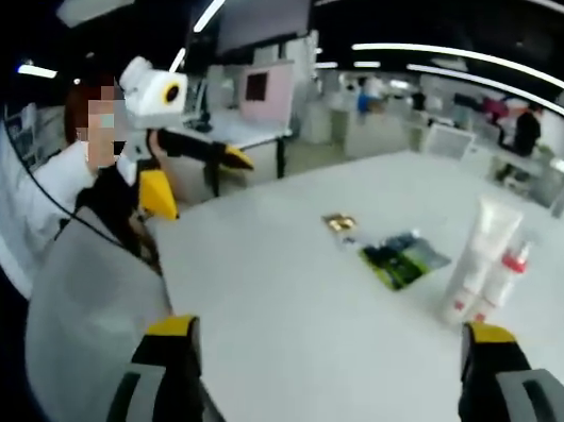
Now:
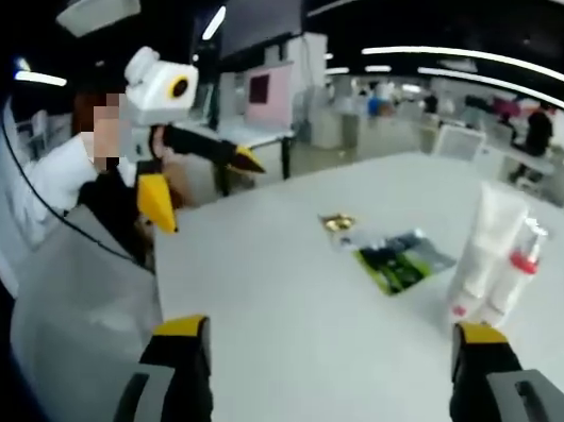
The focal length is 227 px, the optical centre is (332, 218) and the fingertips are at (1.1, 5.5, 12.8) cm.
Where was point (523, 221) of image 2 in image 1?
[515, 229]
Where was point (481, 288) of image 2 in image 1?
[478, 286]
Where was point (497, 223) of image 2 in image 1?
[493, 231]
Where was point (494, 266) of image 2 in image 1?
[489, 267]
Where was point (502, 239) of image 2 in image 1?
[497, 244]
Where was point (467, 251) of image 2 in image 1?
[466, 254]
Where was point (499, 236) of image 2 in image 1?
[494, 242]
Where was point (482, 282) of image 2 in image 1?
[479, 280]
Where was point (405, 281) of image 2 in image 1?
[406, 278]
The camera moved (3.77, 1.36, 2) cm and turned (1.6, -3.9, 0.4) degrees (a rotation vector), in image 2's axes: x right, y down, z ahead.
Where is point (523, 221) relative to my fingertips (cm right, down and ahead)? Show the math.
Match in image 1: (515, 229)
Lens distortion: too large to triangulate
Estimated depth ≈ 17.2 cm
Right of the camera ≈ 19.6 cm
Down from the camera ≈ 0.3 cm
From the fingertips = (right, down, depth) - fingertips = (19.6, 0.3, 17.2) - (1.1, 5.5, 12.8) = (18.5, -5.2, 4.4) cm
Between the fingers? no
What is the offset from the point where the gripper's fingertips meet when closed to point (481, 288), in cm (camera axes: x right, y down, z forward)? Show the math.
Match in image 1: (478, 286)
Lens distortion: too large to triangulate
Estimated depth ≈ 19.1 cm
Right of the camera ≈ 15.6 cm
Down from the camera ≈ 7.3 cm
From the fingertips = (right, down, depth) - fingertips = (15.6, 7.3, 19.1) - (1.1, 5.5, 12.8) = (14.5, 1.8, 6.3) cm
Between the fingers? no
